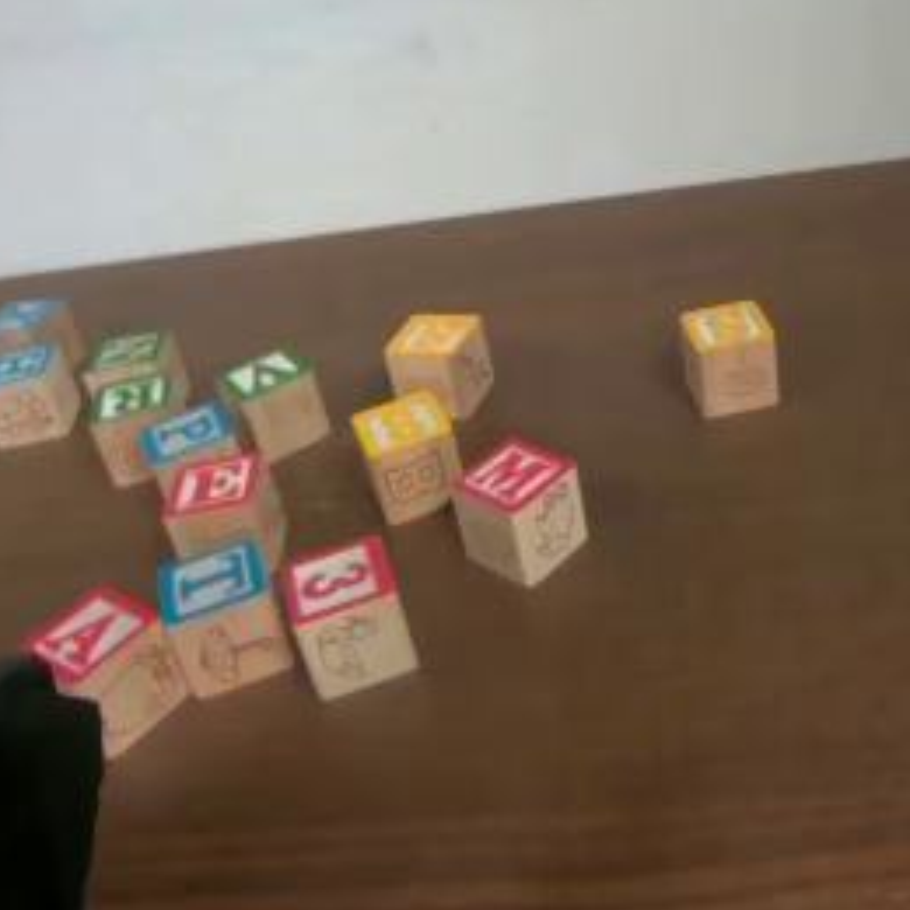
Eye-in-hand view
which way would the cube located at x=218, y=600 have to go, left or right, to be in the middle of the frame horizontally?
right

In terms of width, is the cube located at x=218, y=600 larger than 17 mm?
yes

Looking at this image, is the block located at x=341, y=600 too wide for a gripper whose fingers open to 15 mm?
yes

